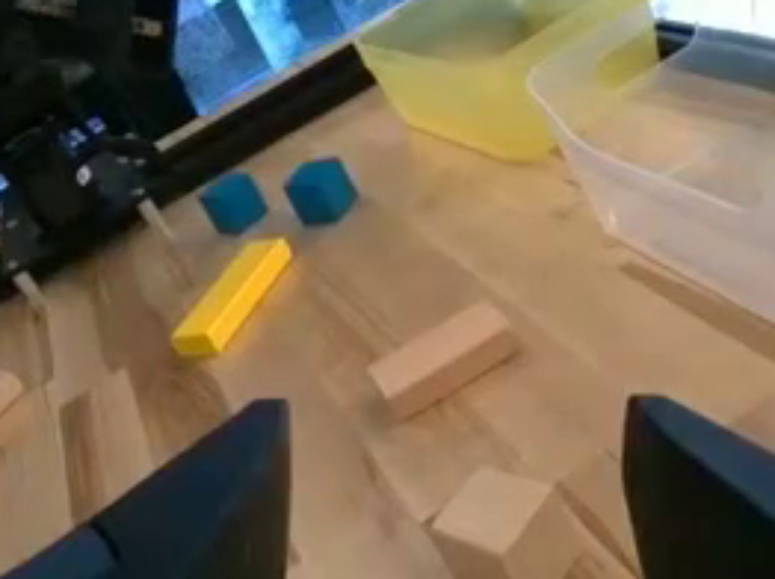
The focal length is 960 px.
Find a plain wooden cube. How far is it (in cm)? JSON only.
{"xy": [501, 524], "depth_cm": 29.2}
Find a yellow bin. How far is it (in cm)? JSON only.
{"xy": [483, 28], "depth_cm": 73.4}
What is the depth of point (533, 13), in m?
0.714
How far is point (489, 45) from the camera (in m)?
0.741
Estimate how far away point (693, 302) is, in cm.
38.7
